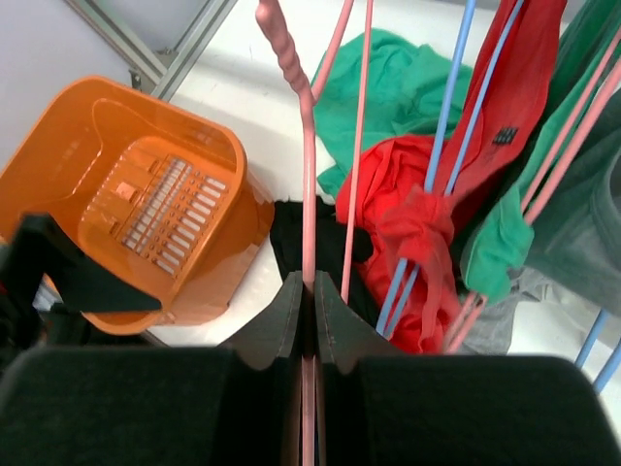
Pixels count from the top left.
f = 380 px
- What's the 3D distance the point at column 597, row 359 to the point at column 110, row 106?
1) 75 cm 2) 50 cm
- 1)
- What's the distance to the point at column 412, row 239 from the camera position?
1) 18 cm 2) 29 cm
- 1)
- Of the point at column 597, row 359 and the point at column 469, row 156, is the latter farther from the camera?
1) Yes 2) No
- 2)
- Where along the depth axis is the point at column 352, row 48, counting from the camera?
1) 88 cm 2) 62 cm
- 2)
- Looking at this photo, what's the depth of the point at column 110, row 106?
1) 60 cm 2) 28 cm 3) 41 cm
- 1)
